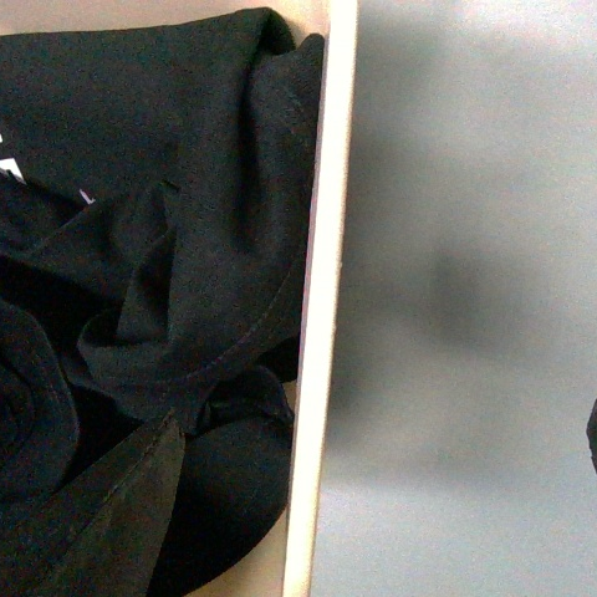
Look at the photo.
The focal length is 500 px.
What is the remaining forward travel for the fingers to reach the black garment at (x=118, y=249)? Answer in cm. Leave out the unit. 13.7
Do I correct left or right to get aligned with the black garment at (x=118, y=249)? left
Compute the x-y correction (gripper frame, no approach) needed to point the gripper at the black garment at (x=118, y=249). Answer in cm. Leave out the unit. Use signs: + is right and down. [-10.8, 2.4]
